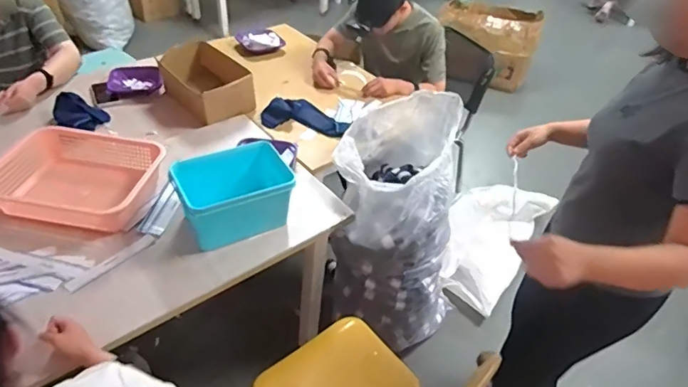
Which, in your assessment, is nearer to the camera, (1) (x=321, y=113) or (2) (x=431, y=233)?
(2) (x=431, y=233)

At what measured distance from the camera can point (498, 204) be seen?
94.97 inches

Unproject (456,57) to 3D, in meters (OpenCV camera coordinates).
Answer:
(0.618, -0.748, 2.632)

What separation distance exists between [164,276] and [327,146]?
722mm

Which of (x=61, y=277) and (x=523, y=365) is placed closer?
(x=61, y=277)

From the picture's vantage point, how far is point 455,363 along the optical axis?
2.044 m

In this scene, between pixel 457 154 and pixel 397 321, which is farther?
pixel 457 154

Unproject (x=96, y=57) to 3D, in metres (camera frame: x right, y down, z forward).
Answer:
(-1.286, -0.705, 2.481)

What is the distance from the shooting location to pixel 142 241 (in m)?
1.196

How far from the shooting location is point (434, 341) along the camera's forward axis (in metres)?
2.213

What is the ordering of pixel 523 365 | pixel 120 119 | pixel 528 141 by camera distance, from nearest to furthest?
1. pixel 528 141
2. pixel 523 365
3. pixel 120 119

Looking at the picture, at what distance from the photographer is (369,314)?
1.725 meters

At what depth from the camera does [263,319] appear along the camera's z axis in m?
1.718

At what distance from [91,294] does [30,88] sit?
97.2 centimetres

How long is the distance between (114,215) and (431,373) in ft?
4.990

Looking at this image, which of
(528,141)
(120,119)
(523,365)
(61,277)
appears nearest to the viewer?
(61,277)

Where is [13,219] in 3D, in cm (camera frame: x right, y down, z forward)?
(-82.8, 6.5, 119.6)

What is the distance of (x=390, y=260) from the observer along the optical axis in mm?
1463

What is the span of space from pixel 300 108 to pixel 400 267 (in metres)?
0.666

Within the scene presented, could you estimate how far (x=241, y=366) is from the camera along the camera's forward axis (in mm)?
1702

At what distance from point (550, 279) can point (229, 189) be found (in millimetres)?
785

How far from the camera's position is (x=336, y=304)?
186.7 centimetres

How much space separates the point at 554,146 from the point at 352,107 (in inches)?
44.53
